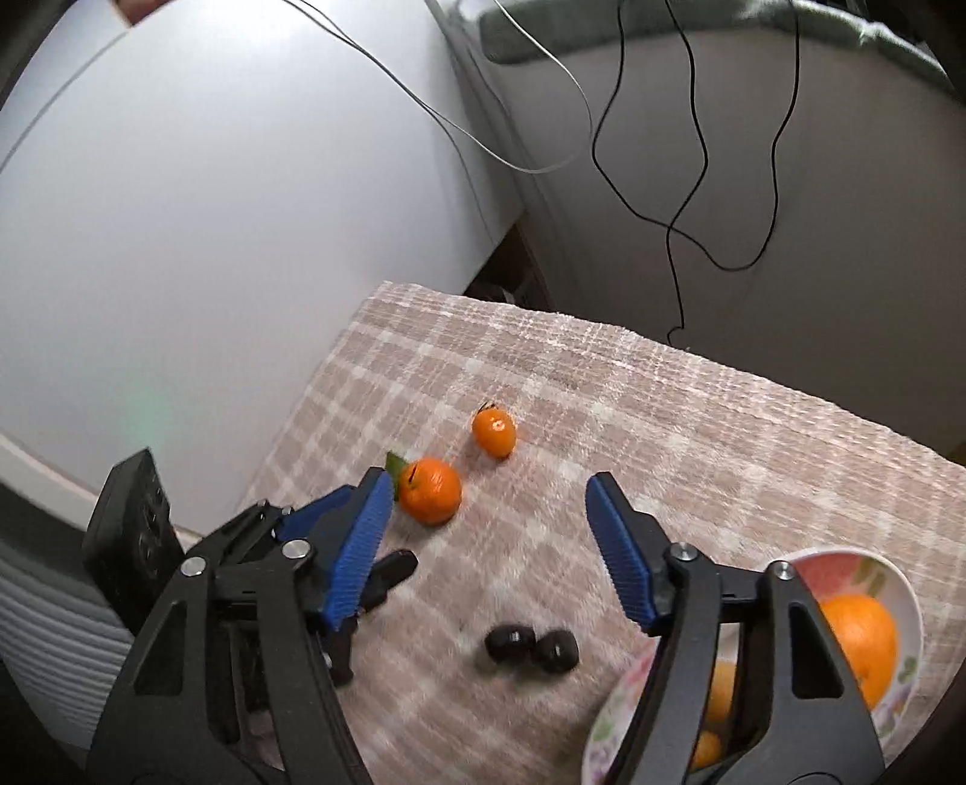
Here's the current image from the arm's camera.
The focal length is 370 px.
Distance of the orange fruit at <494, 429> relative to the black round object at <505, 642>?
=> Around 118 mm
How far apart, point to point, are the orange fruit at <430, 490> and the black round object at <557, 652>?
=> Around 110 mm
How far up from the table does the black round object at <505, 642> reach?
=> Around 21 mm
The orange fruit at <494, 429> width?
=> Around 30 mm
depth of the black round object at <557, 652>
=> Around 135 mm
